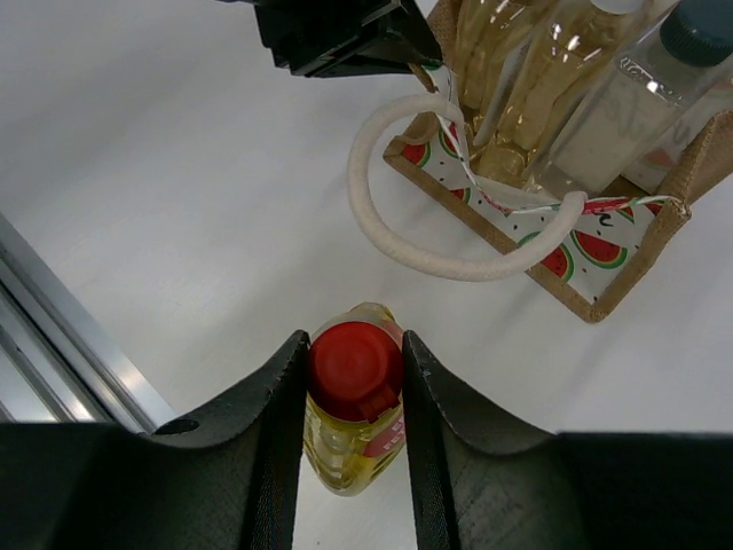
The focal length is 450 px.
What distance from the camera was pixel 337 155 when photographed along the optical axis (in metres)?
0.40

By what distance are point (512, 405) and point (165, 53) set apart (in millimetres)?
450

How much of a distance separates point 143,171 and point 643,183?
1.360 feet

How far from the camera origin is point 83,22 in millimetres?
449

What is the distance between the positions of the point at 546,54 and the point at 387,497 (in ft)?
0.97

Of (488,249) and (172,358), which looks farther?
(488,249)

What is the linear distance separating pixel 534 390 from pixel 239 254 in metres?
0.25

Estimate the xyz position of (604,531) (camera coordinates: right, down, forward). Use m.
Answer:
(0.018, 0.019, 0.033)

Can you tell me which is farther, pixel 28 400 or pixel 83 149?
pixel 83 149

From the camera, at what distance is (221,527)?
61mm

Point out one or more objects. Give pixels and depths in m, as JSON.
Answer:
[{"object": "yellow bottle", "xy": [347, 447], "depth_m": 0.143}]

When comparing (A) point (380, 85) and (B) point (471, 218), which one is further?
(A) point (380, 85)

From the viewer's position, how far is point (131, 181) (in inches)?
15.16

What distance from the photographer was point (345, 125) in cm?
40.9

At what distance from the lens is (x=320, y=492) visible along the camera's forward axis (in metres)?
0.30

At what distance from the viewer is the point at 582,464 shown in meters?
0.04

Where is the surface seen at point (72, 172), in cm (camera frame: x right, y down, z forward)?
(-25.6, -9.3, 38.7)

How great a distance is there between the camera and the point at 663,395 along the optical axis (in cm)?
32.8
